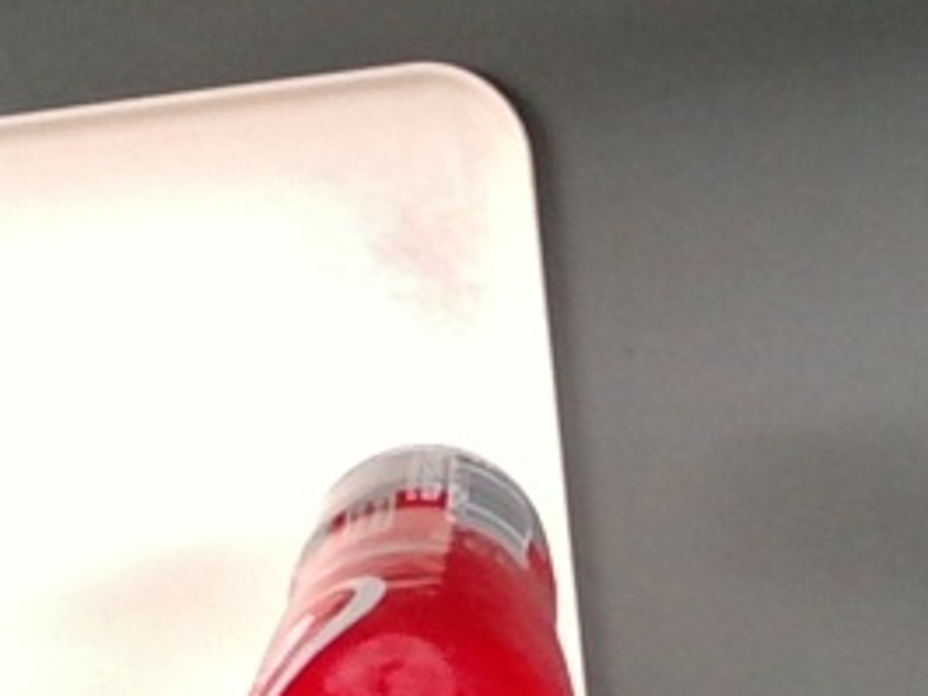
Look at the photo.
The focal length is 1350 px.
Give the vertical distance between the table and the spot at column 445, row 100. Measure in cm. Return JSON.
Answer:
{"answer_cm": 0.0}
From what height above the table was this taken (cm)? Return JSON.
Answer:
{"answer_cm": 46.0}
